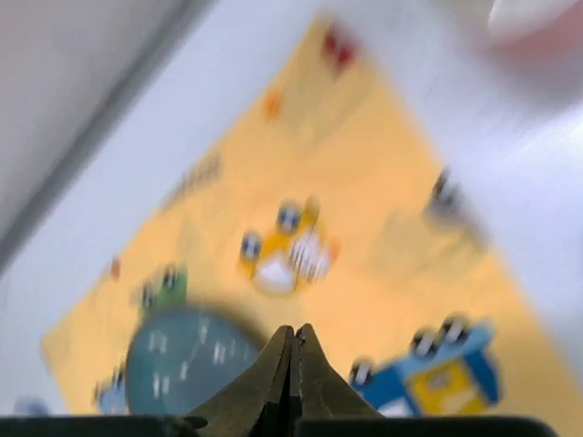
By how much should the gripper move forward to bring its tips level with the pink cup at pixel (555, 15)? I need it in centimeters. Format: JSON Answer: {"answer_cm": 18.3}
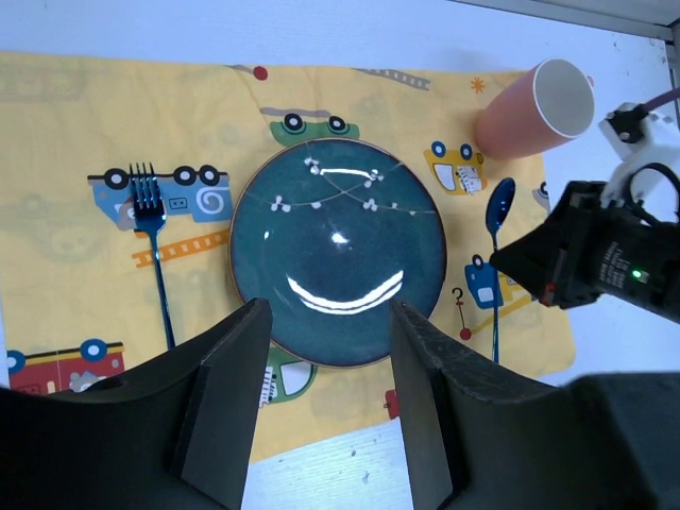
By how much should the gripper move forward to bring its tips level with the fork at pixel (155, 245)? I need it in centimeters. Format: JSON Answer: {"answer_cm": 15.1}
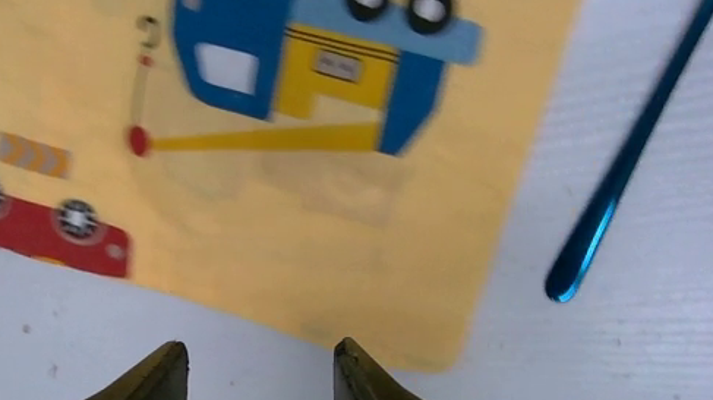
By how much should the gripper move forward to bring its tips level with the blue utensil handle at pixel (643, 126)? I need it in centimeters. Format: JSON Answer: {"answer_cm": 8.0}
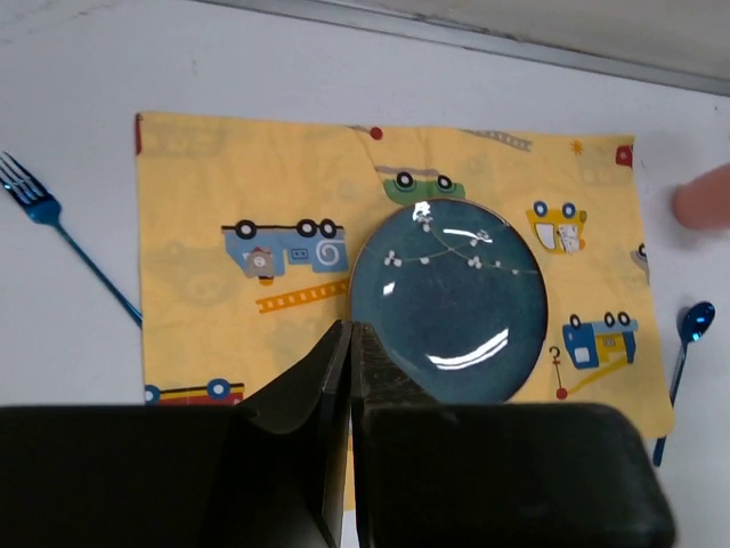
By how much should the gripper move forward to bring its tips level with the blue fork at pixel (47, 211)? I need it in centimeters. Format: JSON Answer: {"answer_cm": 18.7}
